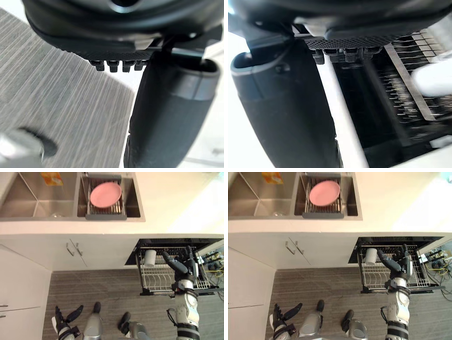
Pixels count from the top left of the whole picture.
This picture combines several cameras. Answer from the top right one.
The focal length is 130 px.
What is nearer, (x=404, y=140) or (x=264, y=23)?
(x=264, y=23)

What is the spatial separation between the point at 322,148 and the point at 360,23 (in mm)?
61

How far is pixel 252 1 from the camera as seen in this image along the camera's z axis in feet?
0.139

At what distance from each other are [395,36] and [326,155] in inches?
2.85

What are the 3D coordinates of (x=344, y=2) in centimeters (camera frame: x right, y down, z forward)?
(0.2, -2.5, 4.3)

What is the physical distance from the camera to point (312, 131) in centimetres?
6.1

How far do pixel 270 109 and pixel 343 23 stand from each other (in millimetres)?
42

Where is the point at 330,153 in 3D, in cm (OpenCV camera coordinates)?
(-0.5, 3.9, 7.6)

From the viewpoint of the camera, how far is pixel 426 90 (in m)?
0.344

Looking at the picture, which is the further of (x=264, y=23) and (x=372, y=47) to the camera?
(x=372, y=47)

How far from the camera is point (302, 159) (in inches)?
2.51

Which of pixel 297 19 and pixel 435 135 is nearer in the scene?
pixel 297 19

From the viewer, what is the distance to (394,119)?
1.004 ft

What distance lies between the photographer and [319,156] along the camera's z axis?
0.068 m

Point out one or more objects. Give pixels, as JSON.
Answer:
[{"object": "cup", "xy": [443, 76]}]

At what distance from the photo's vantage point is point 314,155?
0.216 feet

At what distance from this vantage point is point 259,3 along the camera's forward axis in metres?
0.043
